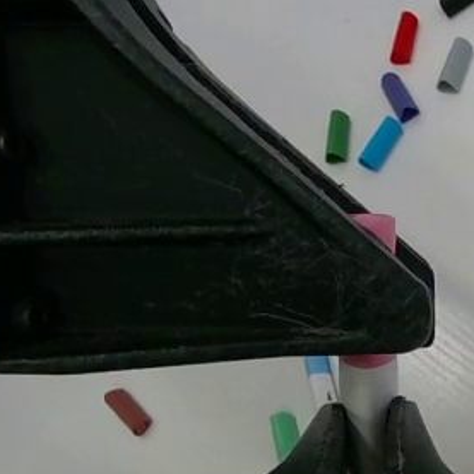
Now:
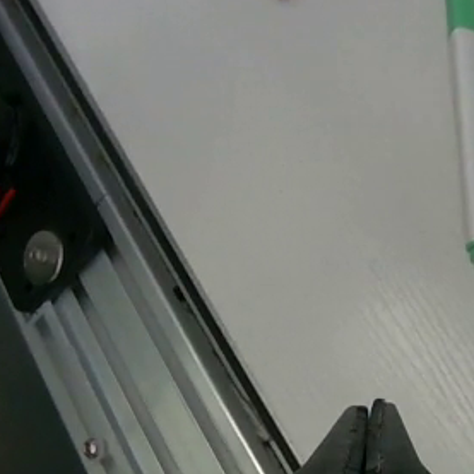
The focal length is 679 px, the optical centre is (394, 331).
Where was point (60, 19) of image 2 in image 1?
out of view
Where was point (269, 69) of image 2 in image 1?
out of view
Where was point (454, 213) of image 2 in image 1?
out of view
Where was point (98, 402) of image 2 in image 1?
out of view
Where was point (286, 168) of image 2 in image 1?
out of view
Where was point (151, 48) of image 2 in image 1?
out of view
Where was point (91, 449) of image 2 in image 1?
out of view
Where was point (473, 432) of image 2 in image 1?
out of view
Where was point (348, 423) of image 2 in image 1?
on the gripper
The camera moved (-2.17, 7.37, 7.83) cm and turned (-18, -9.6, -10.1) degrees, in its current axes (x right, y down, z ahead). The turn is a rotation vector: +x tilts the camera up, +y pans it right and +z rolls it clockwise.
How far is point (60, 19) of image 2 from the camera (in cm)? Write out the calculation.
Same point in image 1: out of view, so can't triangulate
Estimated depth ≈ 38.2 cm
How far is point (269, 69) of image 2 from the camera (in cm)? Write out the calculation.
Same point in image 1: out of view, so can't triangulate
Estimated depth ≈ 31.2 cm
